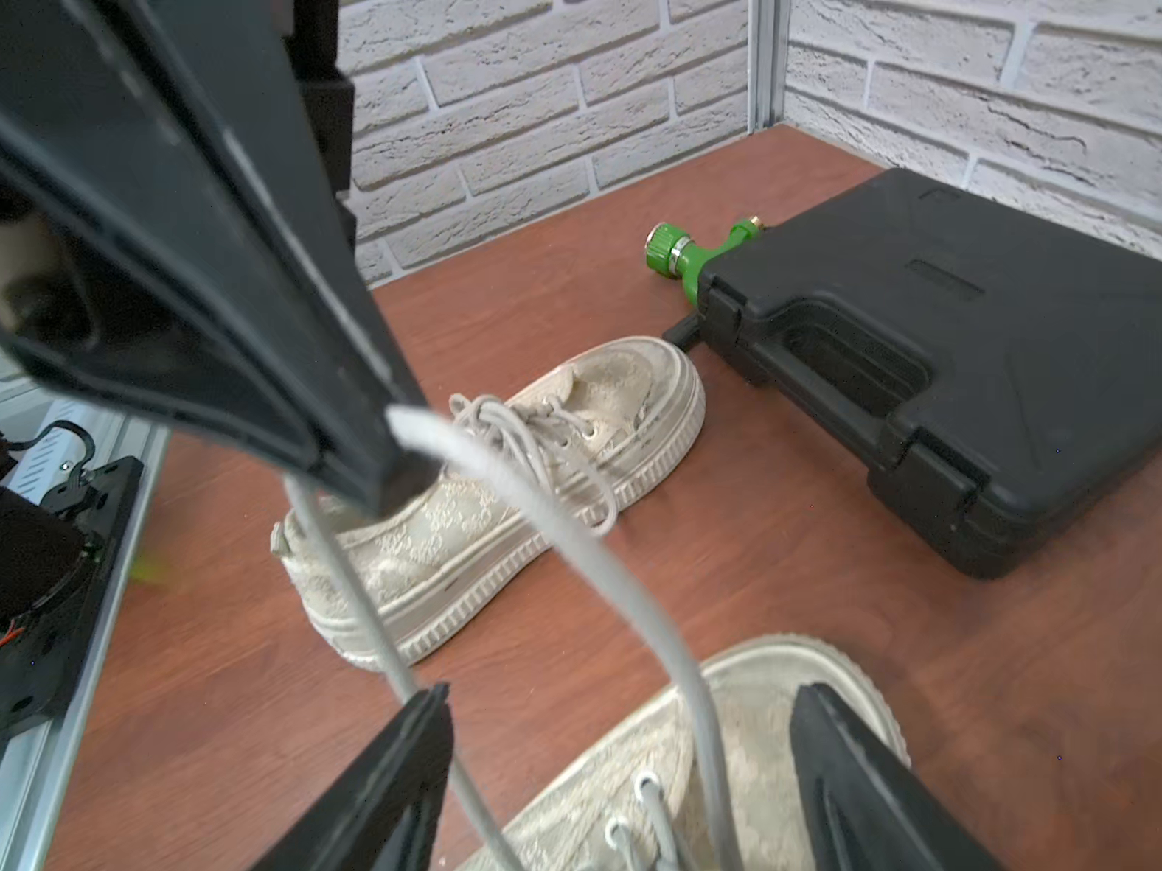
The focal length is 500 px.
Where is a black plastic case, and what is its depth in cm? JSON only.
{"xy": [1000, 354], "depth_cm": 23.7}
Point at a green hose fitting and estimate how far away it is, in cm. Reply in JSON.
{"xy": [675, 256], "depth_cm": 42.0}
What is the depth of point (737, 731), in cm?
17.6
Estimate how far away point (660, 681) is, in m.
0.23
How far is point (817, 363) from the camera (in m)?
0.31
